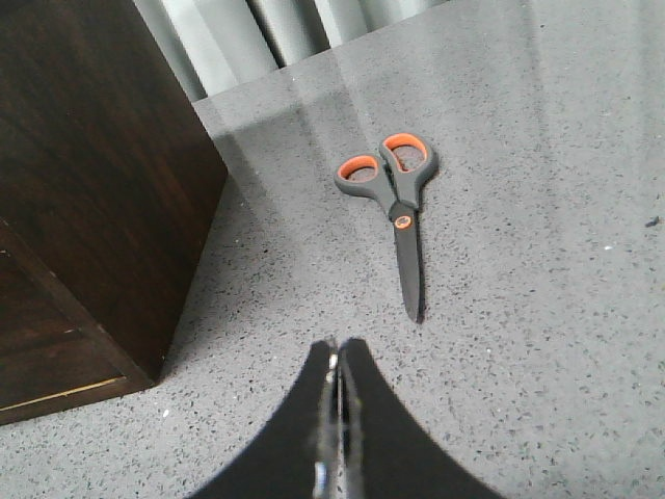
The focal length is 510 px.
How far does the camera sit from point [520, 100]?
41.8 cm
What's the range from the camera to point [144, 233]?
33.5 cm
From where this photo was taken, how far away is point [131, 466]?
26.9 cm
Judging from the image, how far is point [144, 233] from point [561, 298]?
25.3 cm
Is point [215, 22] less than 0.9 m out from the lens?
yes
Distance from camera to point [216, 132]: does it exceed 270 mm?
yes
